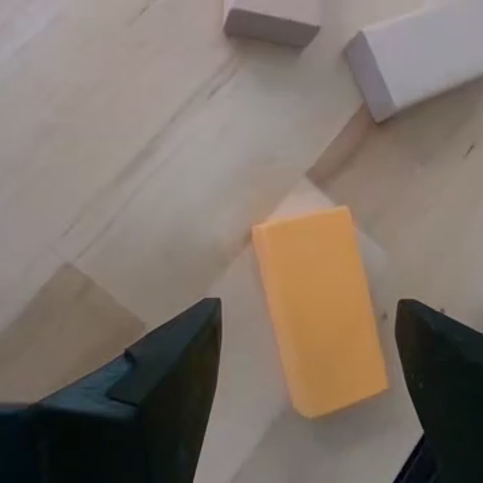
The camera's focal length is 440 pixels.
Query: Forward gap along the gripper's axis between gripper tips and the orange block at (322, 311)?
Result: Still 0.9 in.
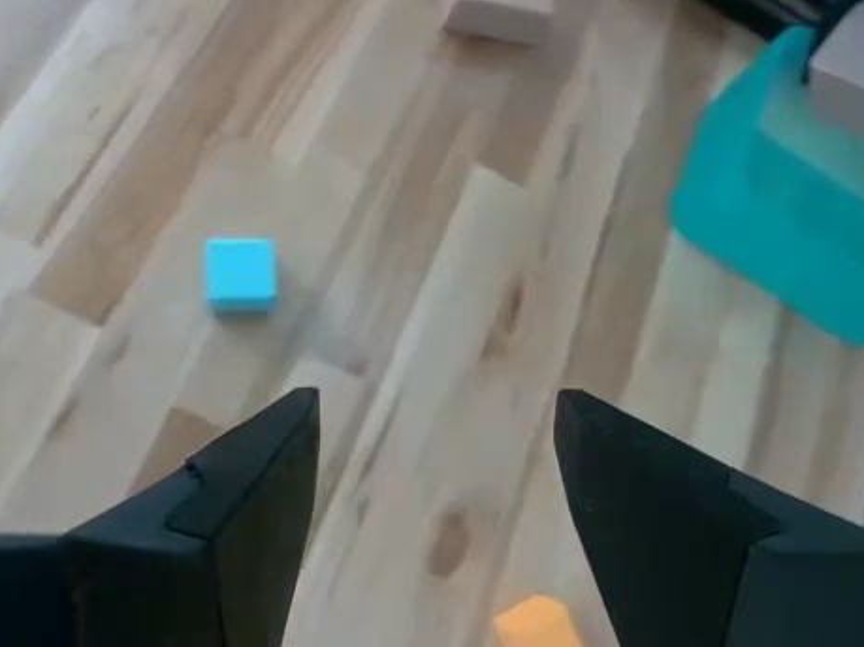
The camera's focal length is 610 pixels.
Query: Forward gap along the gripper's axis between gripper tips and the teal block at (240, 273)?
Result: Still 6.8 in.
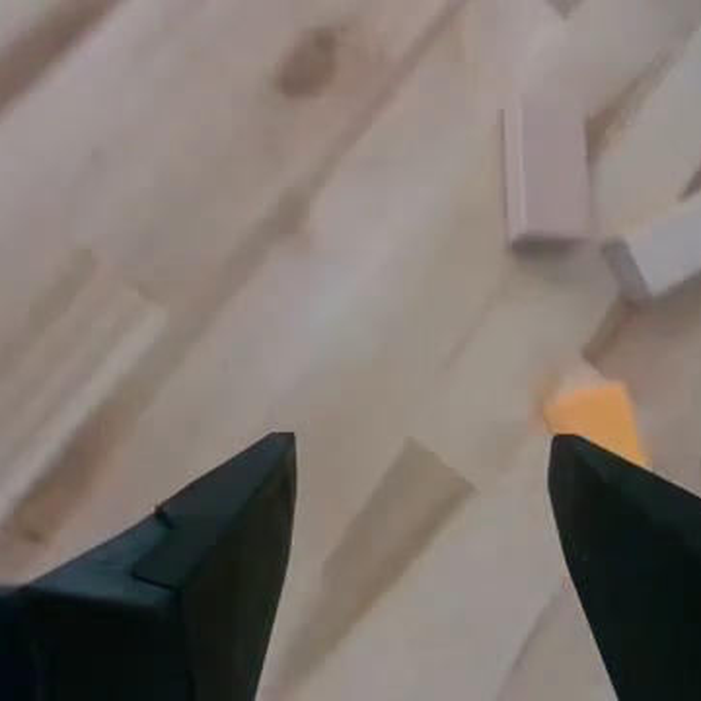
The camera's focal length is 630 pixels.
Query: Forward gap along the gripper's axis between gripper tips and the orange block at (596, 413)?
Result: Still 4.9 in.
